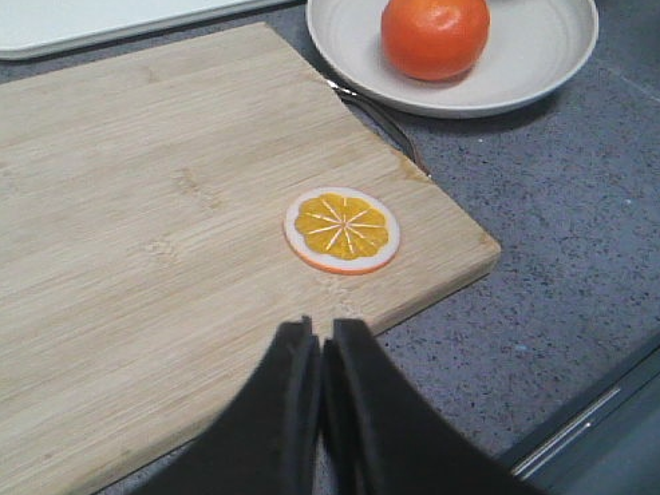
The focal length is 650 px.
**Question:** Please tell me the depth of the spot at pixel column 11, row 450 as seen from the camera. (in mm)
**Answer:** Approx. 240 mm

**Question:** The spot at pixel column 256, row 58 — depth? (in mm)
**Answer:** Approx. 417 mm

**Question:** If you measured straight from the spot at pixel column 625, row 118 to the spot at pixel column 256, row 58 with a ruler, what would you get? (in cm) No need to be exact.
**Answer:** Approx. 25 cm

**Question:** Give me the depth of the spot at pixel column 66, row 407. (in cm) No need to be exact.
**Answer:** Approx. 25 cm

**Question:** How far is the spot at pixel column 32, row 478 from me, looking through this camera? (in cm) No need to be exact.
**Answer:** Approx. 24 cm

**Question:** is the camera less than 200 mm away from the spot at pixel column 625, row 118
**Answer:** Nope

